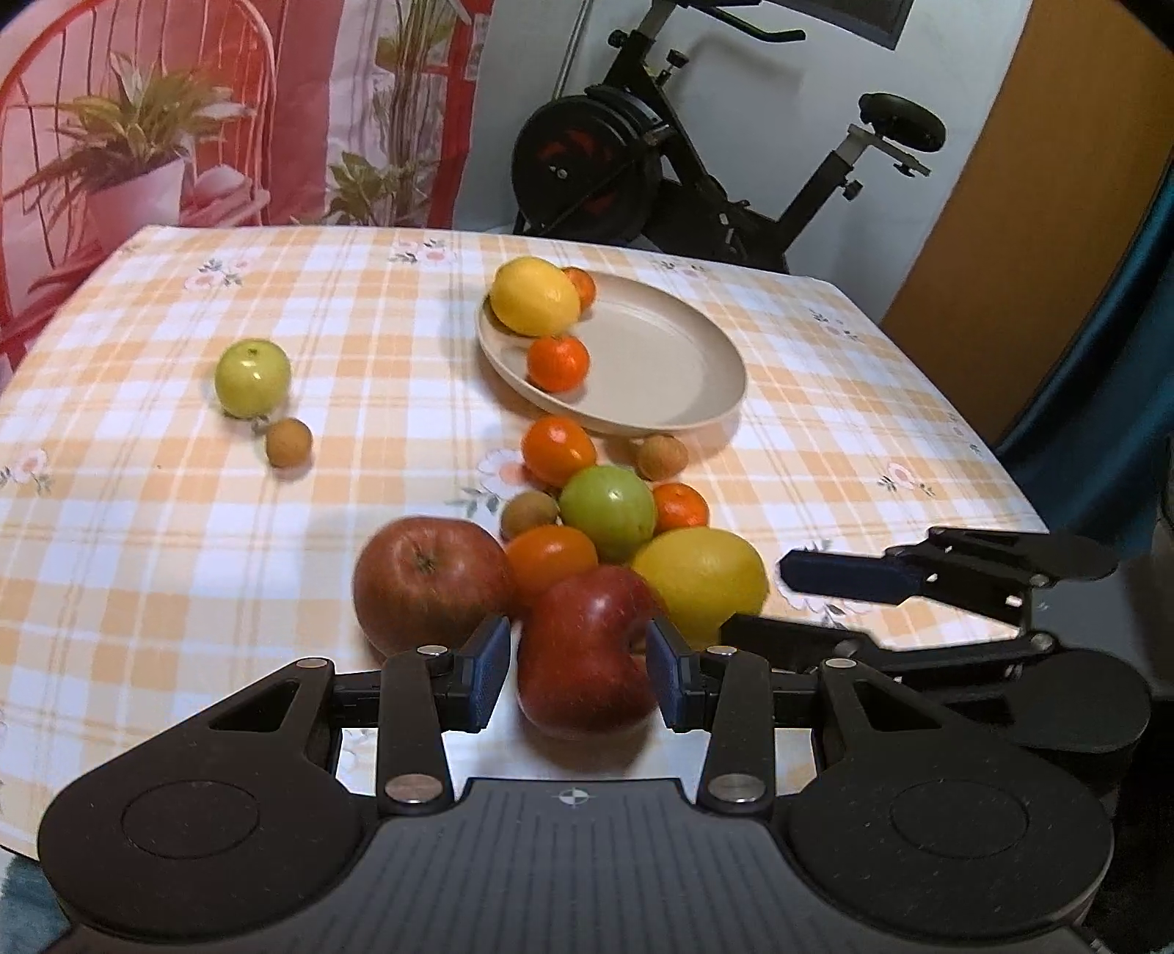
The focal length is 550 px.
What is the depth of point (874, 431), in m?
0.423
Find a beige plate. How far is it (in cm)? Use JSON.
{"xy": [661, 368], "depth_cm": 39.8}
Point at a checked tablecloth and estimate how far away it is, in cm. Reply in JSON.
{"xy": [147, 551], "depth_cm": 21.3}
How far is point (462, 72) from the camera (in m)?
0.784
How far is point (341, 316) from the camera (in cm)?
36.6
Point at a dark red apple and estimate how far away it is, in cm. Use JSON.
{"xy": [584, 654], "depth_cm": 17.7}
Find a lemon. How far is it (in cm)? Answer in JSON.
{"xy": [534, 296], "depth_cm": 35.3}
